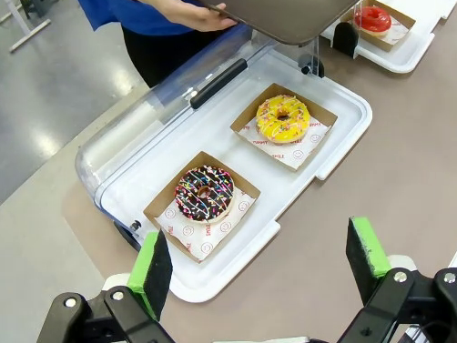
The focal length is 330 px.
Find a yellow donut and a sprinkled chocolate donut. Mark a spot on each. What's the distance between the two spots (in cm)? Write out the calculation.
Yellow donut: pixel (283, 117), depth ≈ 57.8 cm
Sprinkled chocolate donut: pixel (204, 190), depth ≈ 49.8 cm
Gap in the image plane ≈ 17.3 cm
Depth gap = 57.8 - 49.8 = 8.0 cm
Straight-line distance = sqrt(gap in the image plane^2 + depth gap^2) = sqrt(17.3^2 + 8.0^2) = 19.1 cm
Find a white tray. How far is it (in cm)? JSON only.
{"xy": [127, 192], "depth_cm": 54.9}
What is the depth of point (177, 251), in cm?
47.9
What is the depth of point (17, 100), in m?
2.080
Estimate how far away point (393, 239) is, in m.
0.459
